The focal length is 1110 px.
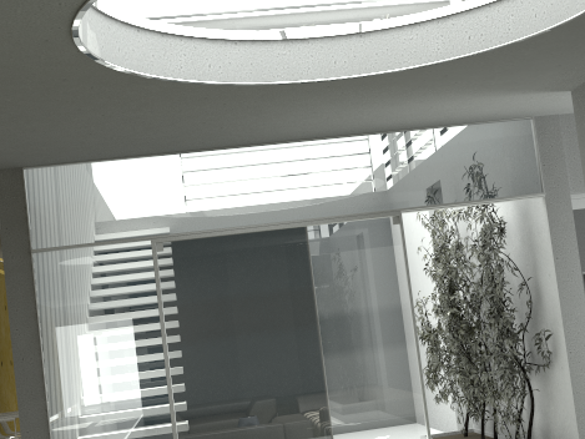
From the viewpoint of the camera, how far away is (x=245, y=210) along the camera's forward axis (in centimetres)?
791

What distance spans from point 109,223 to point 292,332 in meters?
1.49

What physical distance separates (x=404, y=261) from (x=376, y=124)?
1.01 metres

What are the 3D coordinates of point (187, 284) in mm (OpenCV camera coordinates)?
(-727, 458, 7773)

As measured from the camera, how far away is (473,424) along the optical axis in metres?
11.0

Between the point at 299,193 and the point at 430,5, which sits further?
the point at 299,193

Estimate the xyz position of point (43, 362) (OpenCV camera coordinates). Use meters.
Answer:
(-1.70, 0.98, 7.66)

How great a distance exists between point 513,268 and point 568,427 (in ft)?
4.20

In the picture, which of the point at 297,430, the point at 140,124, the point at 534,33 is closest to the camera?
the point at 534,33

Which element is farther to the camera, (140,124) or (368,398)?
(368,398)

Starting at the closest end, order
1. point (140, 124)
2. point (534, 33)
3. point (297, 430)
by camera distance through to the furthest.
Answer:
1. point (534, 33)
2. point (140, 124)
3. point (297, 430)

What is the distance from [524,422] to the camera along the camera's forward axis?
9255mm

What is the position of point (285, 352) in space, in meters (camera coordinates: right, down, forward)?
(-0.05, 0.93, 7.78)

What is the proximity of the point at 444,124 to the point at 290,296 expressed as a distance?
5.56 ft

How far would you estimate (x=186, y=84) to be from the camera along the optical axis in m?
5.91

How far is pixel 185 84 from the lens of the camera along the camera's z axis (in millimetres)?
5910

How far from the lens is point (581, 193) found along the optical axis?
27.1 feet

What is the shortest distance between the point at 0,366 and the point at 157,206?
483 inches

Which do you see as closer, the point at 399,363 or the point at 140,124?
the point at 140,124

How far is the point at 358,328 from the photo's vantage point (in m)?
7.85

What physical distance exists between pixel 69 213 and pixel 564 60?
3.55 meters

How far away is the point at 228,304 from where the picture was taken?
778cm

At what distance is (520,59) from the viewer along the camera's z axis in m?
6.23
